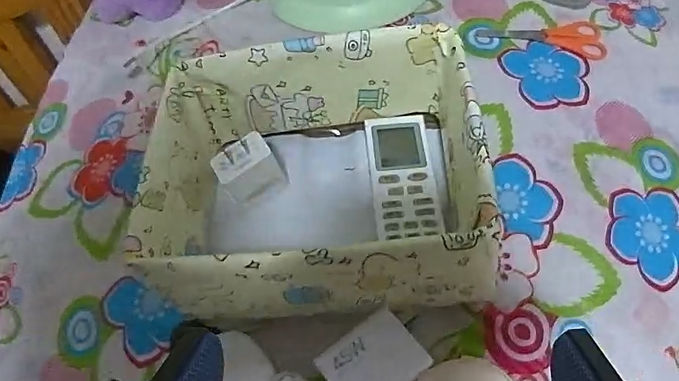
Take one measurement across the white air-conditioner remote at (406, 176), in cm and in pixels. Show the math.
Actual size ~ 4.4 cm
Edges: (370, 180), (436, 174)
Size in the image = sqrt((436 - 370)**2 + (180 - 174)**2) = 66 px
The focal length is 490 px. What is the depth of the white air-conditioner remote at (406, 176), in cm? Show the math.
Depth = focal length * actual size / size in the image = 490 * 4.4 / 66 = 32.7 cm
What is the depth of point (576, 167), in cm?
35.4
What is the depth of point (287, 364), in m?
0.29
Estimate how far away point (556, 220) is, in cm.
33.3
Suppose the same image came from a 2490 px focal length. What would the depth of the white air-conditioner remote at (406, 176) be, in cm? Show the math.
Depth = focal length * actual size / size in the image = 2490 * 4.4 / 66 = 166.0 cm
